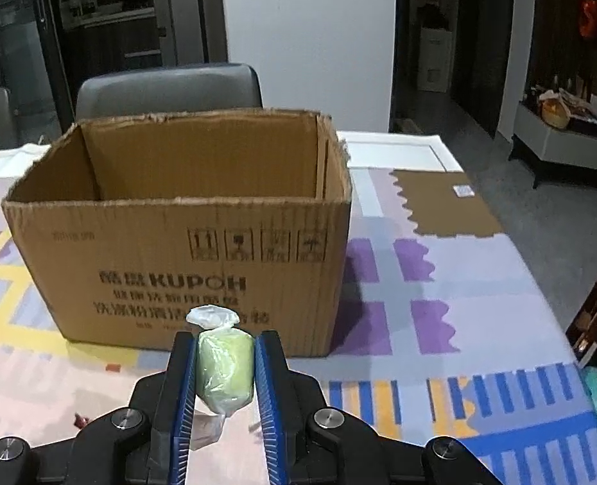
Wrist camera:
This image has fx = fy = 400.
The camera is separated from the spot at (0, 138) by 722mm.
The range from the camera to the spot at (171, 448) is 64mm.
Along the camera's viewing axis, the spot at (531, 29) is 1830mm out.
